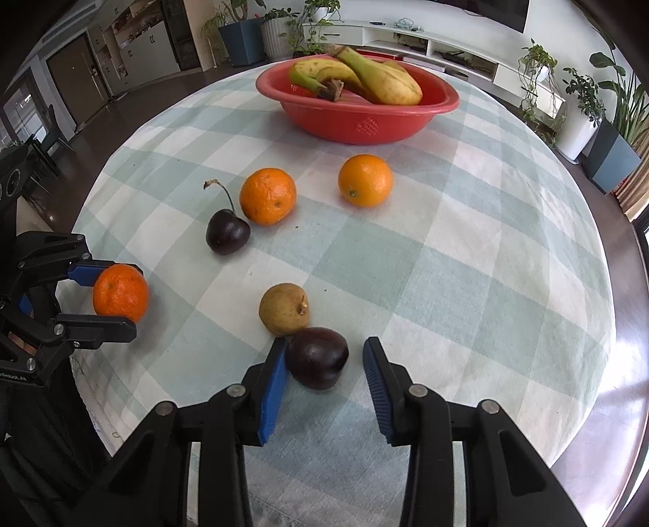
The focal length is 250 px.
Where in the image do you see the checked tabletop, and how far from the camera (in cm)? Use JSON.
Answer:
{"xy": [467, 251], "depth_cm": 14.9}

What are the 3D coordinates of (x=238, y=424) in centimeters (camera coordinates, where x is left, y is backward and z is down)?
(2.8, -6.7, 4.6)

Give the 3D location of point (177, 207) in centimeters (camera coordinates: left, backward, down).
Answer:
(12.8, -18.1, -6.4)

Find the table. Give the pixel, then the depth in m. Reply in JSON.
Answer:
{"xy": [507, 251], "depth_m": 0.147}

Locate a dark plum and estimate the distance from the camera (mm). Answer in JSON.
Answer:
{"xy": [317, 357], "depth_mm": 106}

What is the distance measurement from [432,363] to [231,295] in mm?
123

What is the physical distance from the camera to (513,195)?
0.174 m

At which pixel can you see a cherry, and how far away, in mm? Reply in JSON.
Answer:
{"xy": [227, 236], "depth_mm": 141}

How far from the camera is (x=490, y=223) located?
0.158 metres

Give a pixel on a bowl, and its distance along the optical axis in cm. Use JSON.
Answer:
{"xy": [357, 118], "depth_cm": 15.4}

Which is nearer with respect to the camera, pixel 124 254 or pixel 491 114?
pixel 124 254

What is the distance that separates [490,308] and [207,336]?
0.570 feet

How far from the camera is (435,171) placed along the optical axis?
0.183m

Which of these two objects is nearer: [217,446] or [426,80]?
[217,446]

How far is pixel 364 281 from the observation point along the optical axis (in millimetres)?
144

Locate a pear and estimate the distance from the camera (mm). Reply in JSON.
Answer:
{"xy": [284, 309], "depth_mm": 119}

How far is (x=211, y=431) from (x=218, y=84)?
1.654 feet

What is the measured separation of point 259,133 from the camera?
0.719 feet

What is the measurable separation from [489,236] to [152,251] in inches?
10.19

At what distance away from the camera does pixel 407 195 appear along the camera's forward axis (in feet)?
0.560

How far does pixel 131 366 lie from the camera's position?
0.119 metres

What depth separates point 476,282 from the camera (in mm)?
139
